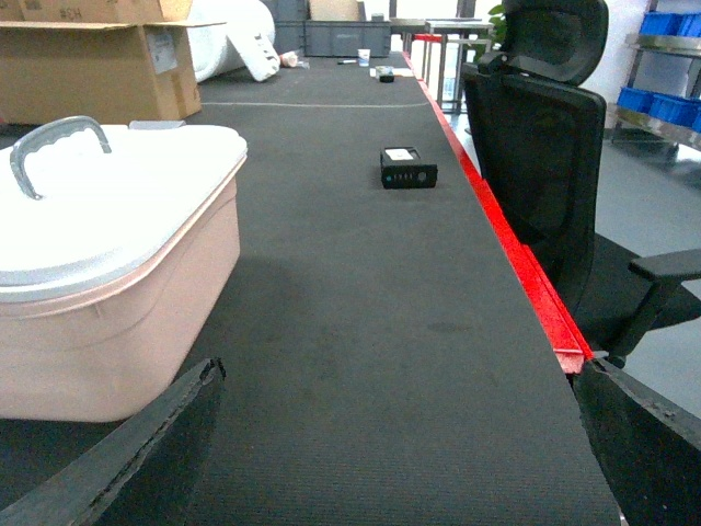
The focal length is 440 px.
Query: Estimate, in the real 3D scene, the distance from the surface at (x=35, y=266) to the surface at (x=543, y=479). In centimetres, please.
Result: Around 35.7 centimetres.
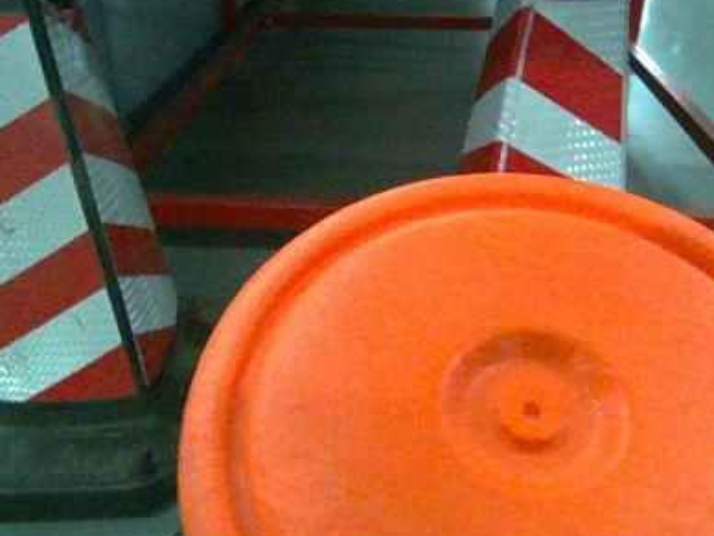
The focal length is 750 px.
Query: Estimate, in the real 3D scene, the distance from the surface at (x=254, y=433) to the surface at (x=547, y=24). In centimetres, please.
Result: Around 70.9 centimetres.
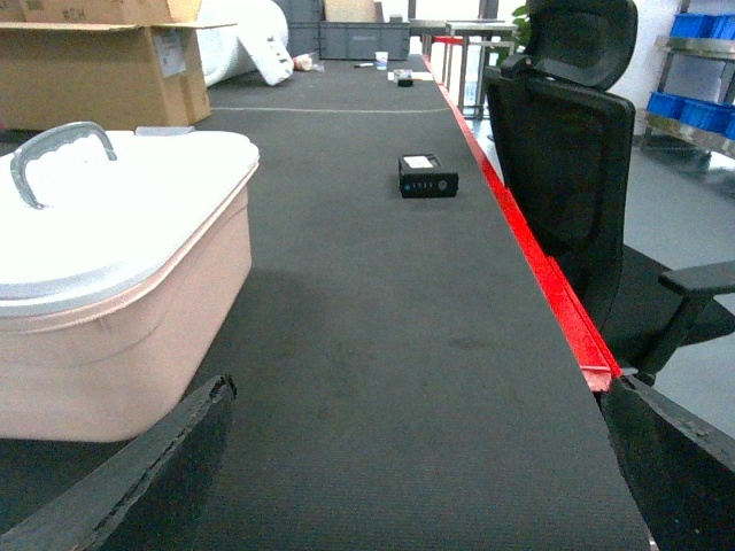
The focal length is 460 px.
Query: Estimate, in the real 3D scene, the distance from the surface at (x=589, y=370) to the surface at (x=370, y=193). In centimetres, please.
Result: Around 50.5 centimetres.
